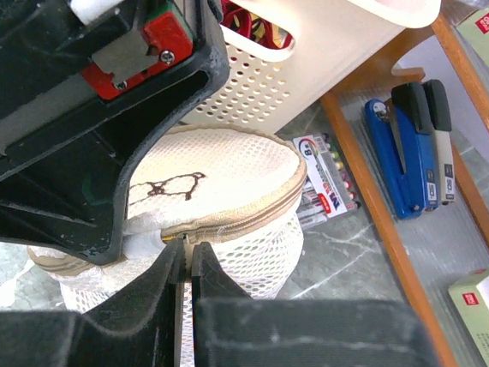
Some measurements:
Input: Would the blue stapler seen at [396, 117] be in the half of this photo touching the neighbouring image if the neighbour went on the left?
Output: no
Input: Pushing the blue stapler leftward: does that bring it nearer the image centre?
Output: yes
